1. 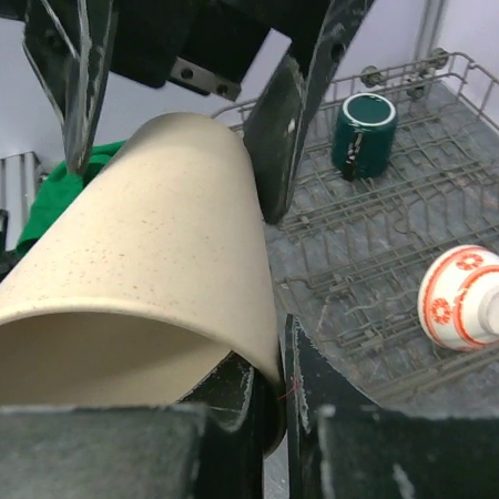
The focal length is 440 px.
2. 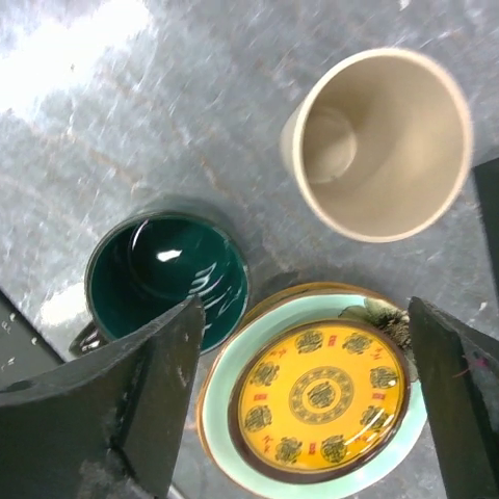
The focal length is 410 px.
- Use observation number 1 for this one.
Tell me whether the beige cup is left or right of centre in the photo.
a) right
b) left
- b
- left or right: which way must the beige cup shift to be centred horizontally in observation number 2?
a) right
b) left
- b
